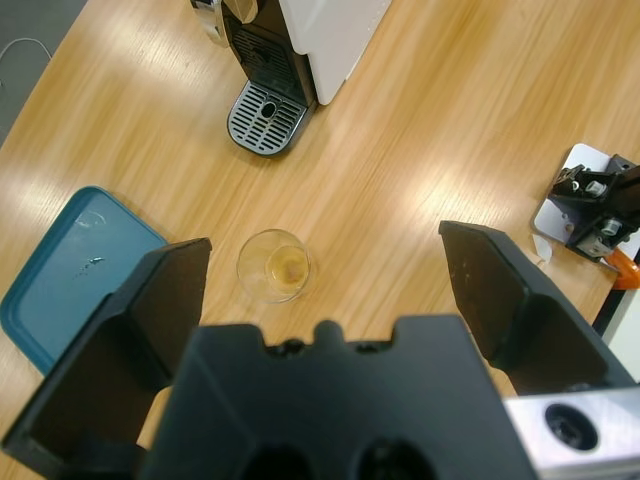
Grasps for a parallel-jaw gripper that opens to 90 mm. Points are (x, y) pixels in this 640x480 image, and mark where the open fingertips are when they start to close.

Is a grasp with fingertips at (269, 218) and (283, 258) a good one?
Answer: Yes

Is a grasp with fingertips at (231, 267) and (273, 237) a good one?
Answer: No

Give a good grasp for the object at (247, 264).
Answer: [[236, 267], [313, 229]]

